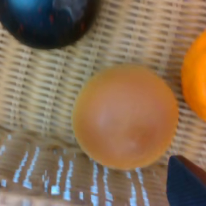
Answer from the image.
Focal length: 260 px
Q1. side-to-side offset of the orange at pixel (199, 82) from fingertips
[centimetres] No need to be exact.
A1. Approximately 7 cm right.

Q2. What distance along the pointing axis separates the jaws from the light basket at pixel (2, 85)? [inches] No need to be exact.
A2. 3 in ahead.

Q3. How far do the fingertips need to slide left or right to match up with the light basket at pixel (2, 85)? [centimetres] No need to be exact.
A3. Looks like 6 cm left.

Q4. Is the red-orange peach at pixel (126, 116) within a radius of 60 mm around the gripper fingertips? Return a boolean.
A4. true

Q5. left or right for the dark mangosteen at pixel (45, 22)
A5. For the dark mangosteen at pixel (45, 22), it's left.

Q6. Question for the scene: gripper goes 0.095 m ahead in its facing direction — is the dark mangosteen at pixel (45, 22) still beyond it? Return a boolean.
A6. false

